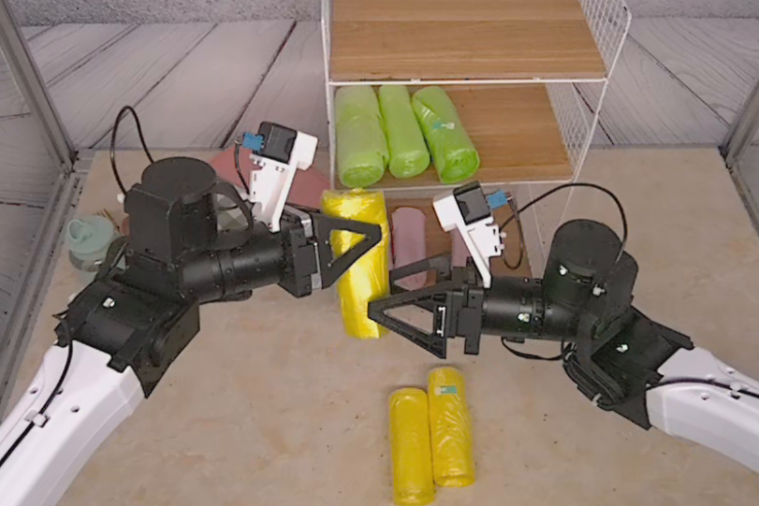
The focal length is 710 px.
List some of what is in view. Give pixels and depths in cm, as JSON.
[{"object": "bright green bag roll", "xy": [456, 160], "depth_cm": 83.9}, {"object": "green bag roll", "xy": [408, 156], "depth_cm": 84.0}, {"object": "yellow bag roll", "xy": [411, 444], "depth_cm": 85.6}]
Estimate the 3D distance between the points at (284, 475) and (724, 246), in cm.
75.4
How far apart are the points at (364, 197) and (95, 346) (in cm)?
26.5
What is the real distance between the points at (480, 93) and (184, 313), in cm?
56.8
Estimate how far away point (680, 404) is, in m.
0.545
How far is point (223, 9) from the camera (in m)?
1.074
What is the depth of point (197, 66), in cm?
114.4
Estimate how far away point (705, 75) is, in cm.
116.8
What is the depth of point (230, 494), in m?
0.863
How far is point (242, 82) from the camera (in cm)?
116.3
